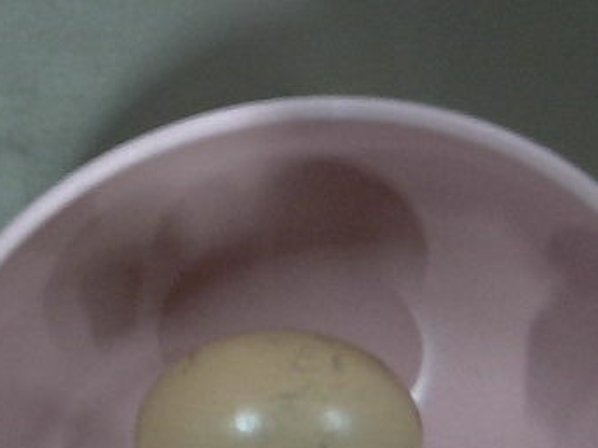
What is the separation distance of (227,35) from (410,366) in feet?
0.273

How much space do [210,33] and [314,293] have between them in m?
0.060

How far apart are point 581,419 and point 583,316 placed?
0.021 m

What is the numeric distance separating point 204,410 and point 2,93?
78 millimetres

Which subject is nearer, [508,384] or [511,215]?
[511,215]

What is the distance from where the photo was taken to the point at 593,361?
15.2cm

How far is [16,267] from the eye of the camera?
0.450ft

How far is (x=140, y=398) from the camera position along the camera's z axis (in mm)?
181

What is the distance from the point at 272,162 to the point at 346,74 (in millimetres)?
27

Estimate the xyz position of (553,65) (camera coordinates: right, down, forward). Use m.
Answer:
(0.054, -0.034, 0.176)

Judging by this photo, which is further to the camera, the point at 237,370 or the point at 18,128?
the point at 18,128

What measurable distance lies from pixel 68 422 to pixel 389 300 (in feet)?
0.249

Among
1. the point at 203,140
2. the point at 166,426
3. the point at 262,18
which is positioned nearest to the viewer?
the point at 203,140

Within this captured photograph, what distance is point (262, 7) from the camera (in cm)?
16.4

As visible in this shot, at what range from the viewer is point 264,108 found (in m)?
0.117

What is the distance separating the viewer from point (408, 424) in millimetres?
149

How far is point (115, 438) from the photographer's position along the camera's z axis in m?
0.181

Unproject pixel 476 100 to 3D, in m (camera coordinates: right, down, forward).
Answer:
(0.038, -0.026, 0.176)

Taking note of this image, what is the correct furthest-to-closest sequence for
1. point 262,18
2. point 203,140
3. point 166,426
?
1. point 262,18
2. point 166,426
3. point 203,140

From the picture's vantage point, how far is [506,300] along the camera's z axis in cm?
16.3

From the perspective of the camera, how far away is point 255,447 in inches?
5.43

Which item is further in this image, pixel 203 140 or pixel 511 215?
pixel 511 215

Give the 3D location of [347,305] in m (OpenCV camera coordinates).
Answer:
(0.011, 0.018, 0.181)
